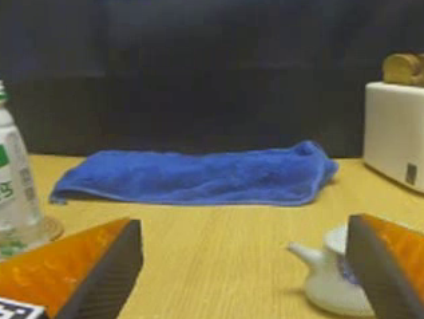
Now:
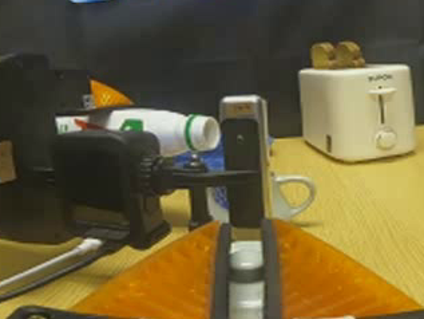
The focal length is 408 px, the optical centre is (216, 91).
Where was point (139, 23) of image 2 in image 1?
[179, 17]
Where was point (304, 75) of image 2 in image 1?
[373, 90]
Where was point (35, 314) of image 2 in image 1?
on the gripper
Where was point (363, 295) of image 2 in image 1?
on the gripper
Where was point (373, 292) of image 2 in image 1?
on the gripper
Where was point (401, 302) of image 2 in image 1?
on the gripper
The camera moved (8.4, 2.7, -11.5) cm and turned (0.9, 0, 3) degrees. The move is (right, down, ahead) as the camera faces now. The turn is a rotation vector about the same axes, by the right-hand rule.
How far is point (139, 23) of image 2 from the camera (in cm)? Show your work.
In image 1: (179, 17)
Lens distortion: too large to triangulate
Depth ≈ 73.3 cm
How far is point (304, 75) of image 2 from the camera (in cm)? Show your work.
In image 1: (373, 90)
Lens distortion: too large to triangulate
Depth ≈ 65.5 cm
